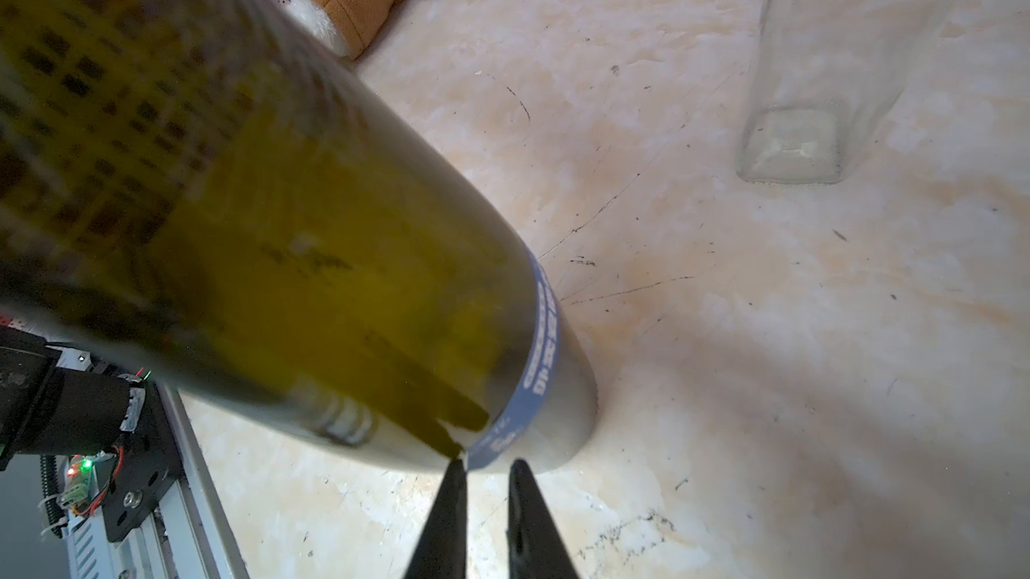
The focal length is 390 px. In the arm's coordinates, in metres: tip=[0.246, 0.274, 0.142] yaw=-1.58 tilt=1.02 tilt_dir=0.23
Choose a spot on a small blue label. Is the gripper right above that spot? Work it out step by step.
Small blue label: pixel (546, 316)
Spot straight below the gripper: (576, 494)
Gap right in the picture ≈ 0.020 m (measured parallel to the ground, though from here the point appears left of the landing spot)
Gap up in the picture ≈ 0.037 m
Picture right, in the arm's axes = (cos(yaw), sin(yaw)) = (cos(-1.58), sin(-1.58)) = (-0.009, -1.000)
Picture up, in the arm's axes = (-sin(yaw), cos(yaw)) = (1.000, -0.009)
Move = gap right * picture right + gap up * picture up = 0.020 * (-0.009, -1.000) + 0.037 * (1.000, -0.009) = (0.037, -0.020) m
New position = tip + move = (0.246, 0.274) + (0.037, -0.020) = (0.283, 0.254) m
Distance to move = sqrt(0.037^2 + (-0.020)^2) = 0.042 m
Lined up (within 0.02 m)? 0.042 >= 0.02, so no
